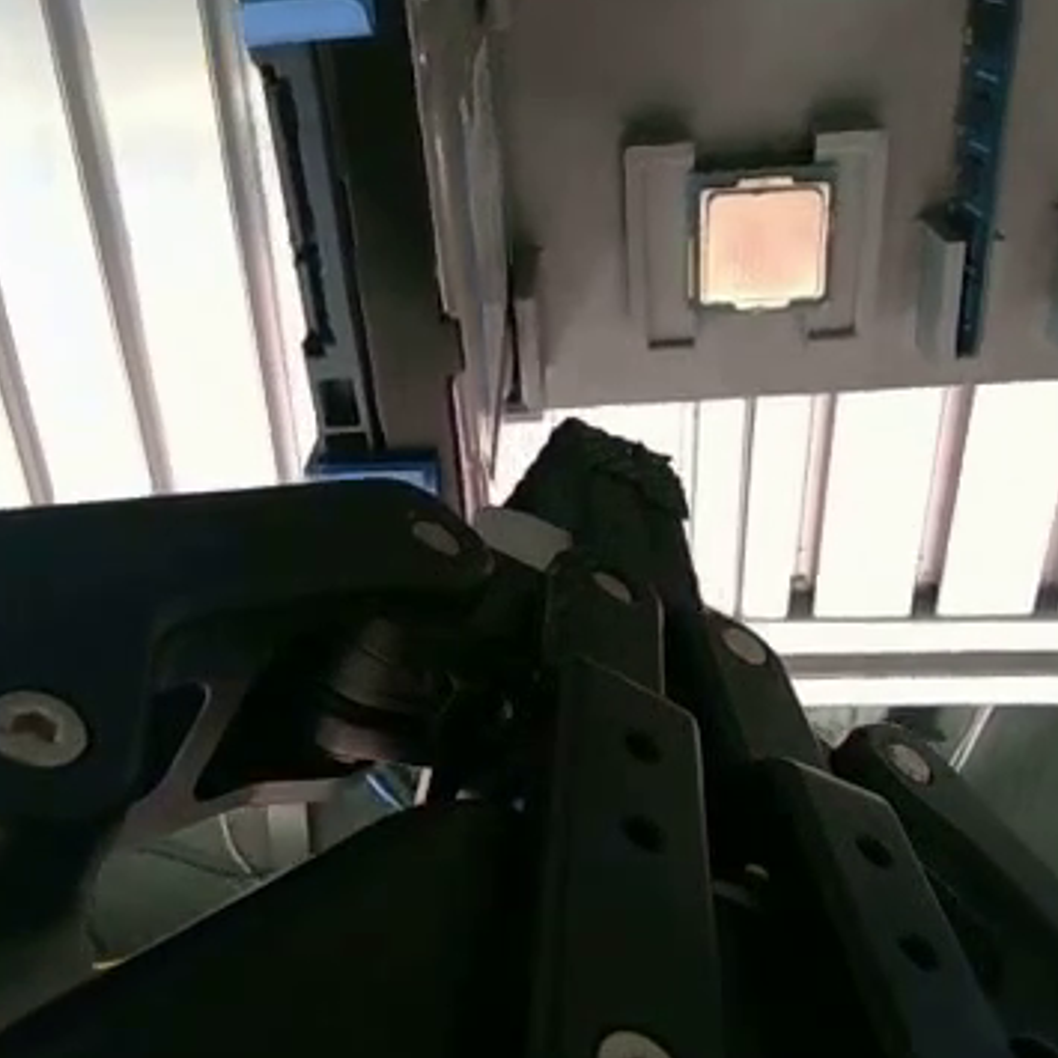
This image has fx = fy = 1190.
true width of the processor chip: 3 cm
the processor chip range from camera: 30 cm
